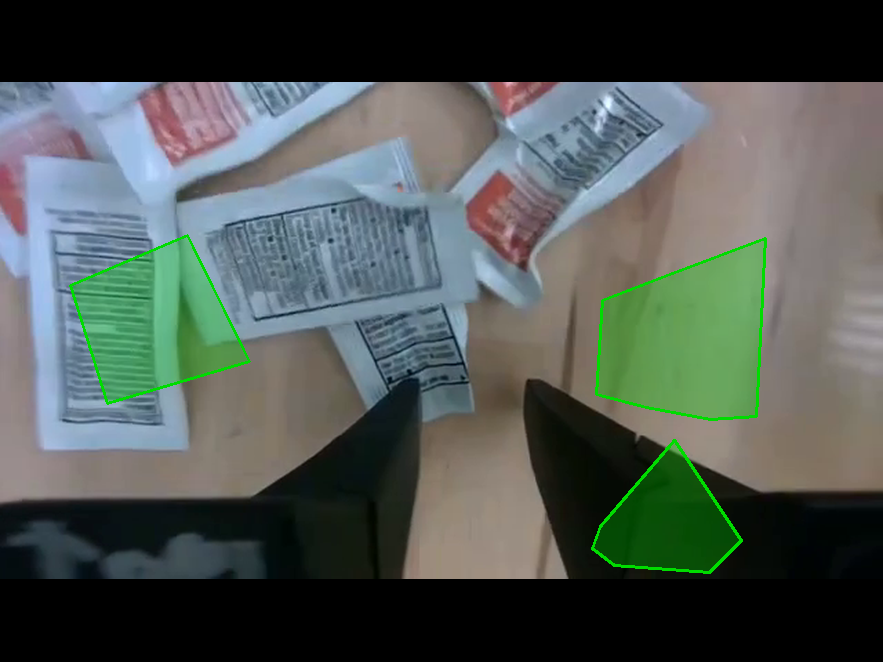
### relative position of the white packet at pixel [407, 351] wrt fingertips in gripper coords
1.8cm left, 1.4cm up and 0.0cm forward

